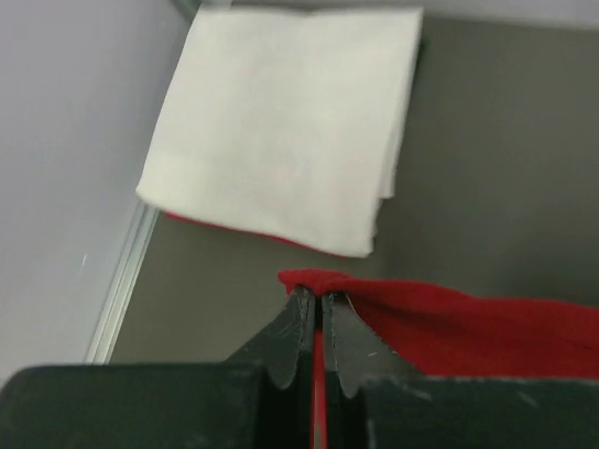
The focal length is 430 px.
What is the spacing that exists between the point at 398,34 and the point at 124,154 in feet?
1.069

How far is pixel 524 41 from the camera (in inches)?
15.04

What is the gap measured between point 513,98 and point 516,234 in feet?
0.405

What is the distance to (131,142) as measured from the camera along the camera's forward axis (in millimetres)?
509

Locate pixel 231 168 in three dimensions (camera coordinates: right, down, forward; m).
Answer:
(-0.064, -0.053, 0.415)

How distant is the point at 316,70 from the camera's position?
0.407 m

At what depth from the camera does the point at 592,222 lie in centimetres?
33.5

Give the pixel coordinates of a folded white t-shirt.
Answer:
(283,123)

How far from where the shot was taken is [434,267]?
14.49 inches

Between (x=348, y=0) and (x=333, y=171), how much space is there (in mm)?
195

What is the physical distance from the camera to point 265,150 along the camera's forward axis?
41.0 cm

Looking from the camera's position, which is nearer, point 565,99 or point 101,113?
point 565,99

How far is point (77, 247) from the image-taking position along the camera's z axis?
47.4 centimetres

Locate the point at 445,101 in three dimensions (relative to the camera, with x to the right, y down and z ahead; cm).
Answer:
(13.5, -11.4, 39.5)

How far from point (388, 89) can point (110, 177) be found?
320 millimetres

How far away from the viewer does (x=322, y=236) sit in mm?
385

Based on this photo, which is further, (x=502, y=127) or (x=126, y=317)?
(x=126, y=317)

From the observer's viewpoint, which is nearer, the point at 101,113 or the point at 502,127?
the point at 502,127
